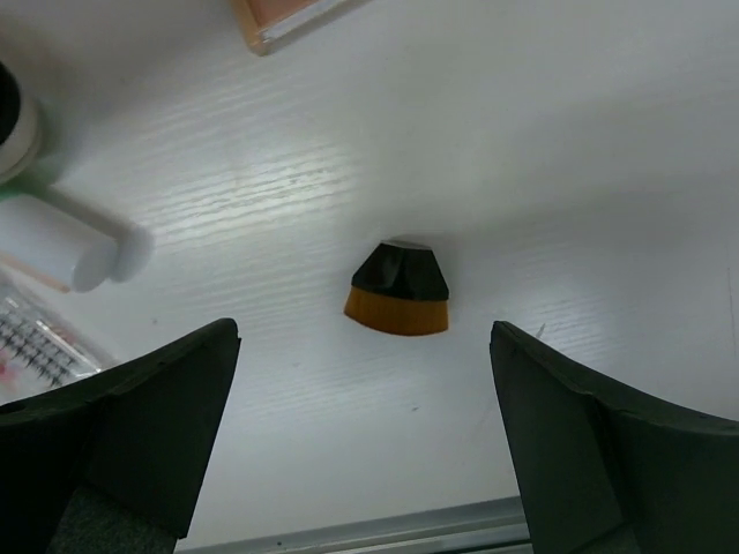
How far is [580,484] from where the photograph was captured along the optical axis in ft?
0.270

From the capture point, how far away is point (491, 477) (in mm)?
231

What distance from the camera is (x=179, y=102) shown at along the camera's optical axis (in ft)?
0.681

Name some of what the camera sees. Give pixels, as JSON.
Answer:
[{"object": "pink palette", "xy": [283, 14]}]

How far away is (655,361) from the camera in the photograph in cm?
21.0

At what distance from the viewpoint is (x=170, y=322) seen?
23.1 cm

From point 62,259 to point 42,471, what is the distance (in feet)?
0.553

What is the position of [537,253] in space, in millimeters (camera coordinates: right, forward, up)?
(72, 205, 9)

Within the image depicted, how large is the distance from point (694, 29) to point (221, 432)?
287 mm

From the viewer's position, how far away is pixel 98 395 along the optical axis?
8.4cm

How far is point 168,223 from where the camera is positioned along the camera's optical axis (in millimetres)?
220

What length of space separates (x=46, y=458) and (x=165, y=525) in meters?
0.047

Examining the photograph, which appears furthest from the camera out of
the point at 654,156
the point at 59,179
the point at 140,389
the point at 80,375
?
the point at 80,375

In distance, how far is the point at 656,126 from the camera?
189mm

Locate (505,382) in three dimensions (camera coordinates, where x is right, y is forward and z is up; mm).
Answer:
(37, 132, -32)

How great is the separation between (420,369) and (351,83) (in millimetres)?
137

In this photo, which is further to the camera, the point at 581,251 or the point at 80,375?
the point at 80,375
